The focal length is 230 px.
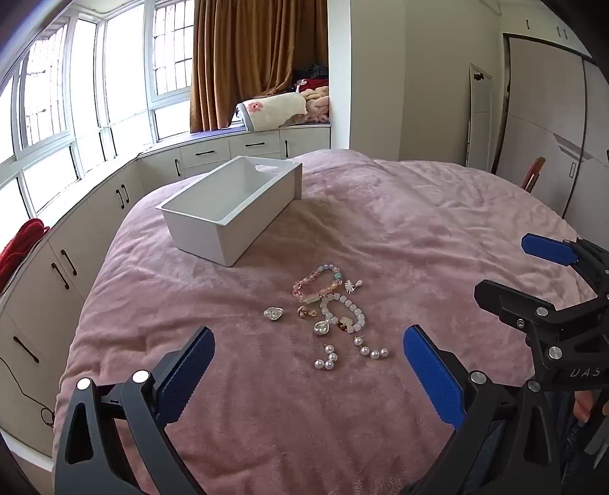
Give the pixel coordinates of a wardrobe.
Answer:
[548,126]

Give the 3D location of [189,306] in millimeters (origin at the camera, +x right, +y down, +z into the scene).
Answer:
(-178, 67, 320)

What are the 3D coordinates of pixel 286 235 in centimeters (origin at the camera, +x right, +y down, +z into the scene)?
(-3.9, -5.3, 45.5)

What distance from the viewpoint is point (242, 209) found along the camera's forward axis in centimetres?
35.2

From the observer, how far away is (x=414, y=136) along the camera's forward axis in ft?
4.647

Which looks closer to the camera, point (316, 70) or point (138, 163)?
point (138, 163)

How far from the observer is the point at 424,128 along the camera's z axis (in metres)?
1.387

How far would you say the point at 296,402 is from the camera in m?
0.226

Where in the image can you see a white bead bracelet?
[345, 314]

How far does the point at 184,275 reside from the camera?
14.56 inches

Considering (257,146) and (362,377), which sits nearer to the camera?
(362,377)

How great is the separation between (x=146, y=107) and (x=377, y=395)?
2.450m

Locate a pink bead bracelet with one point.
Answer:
(318, 284)

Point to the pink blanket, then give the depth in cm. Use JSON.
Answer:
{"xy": [381, 236], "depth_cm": 42.5}

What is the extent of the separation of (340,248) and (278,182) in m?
0.186

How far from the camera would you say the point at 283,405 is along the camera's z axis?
0.730ft

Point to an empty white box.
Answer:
(228,206)

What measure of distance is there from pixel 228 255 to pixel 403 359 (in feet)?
1.021

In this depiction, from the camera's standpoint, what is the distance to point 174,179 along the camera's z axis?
4.605 feet

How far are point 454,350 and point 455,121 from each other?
1.977 metres

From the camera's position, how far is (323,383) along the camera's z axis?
24.6 centimetres

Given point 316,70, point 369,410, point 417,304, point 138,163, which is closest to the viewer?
point 369,410
